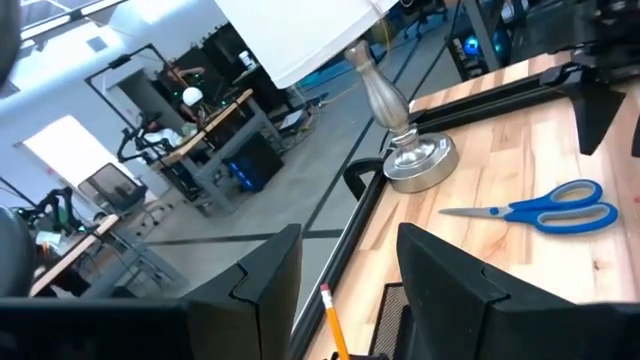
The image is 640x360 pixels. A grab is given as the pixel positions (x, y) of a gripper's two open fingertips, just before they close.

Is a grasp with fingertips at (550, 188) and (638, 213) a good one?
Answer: Yes

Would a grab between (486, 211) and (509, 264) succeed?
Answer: No

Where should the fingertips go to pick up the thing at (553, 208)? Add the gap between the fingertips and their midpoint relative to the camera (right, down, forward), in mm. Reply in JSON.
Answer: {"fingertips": [[545, 191], [582, 244]], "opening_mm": 89, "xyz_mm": [265, 35, 353]}

